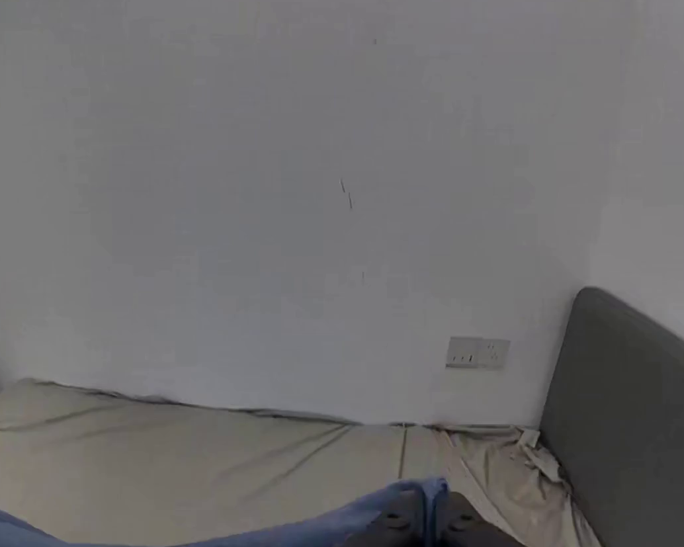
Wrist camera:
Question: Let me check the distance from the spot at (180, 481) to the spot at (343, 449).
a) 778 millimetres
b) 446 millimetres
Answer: b

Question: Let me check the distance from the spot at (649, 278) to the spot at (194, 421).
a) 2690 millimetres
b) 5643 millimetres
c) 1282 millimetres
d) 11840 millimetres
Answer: c

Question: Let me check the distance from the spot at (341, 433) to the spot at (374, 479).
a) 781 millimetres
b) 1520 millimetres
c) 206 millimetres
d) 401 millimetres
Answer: c

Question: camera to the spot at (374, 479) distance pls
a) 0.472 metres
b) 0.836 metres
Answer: b

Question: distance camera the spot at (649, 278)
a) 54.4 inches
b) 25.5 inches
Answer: b

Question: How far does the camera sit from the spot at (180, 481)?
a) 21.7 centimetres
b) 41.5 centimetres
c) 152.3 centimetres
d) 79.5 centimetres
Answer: d

